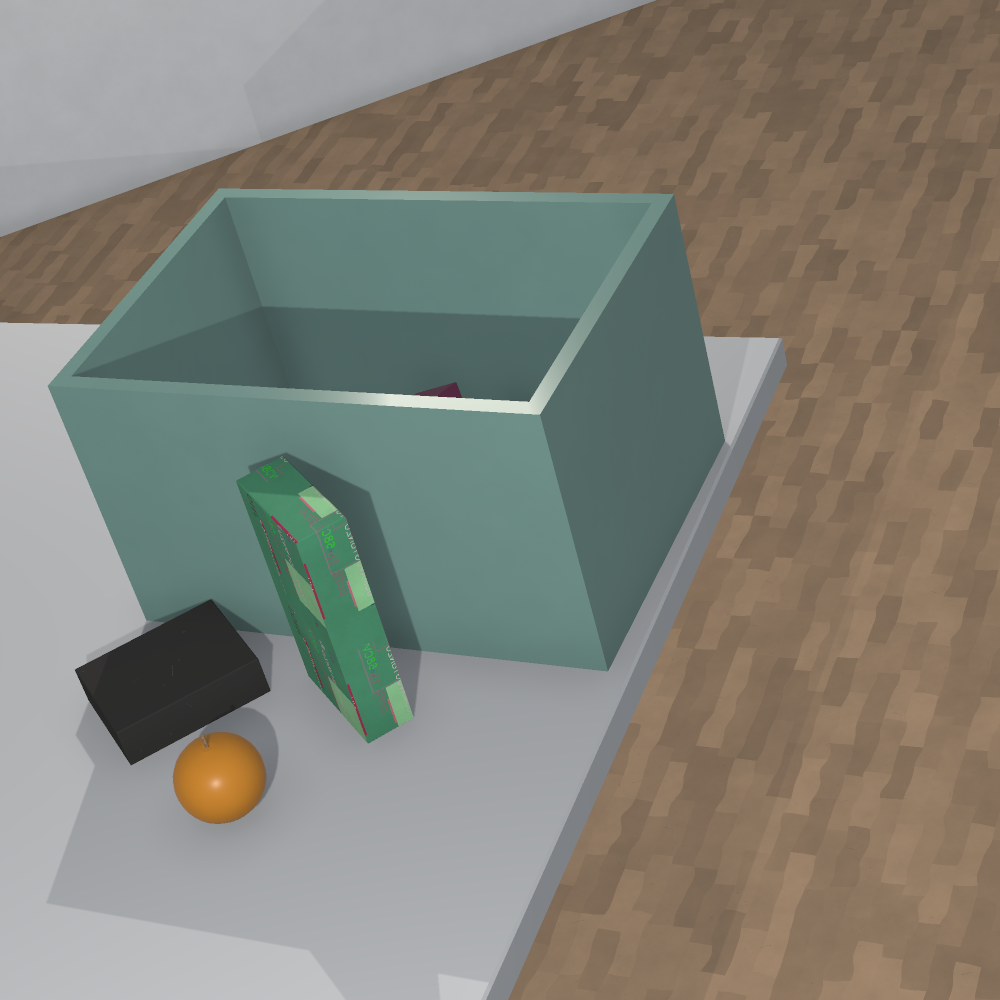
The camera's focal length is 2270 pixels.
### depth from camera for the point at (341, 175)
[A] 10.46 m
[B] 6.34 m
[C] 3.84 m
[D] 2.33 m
C

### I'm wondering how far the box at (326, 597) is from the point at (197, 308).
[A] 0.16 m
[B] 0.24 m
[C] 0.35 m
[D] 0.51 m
C

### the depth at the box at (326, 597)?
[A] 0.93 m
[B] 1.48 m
B

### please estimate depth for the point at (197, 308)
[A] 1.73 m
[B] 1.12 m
A

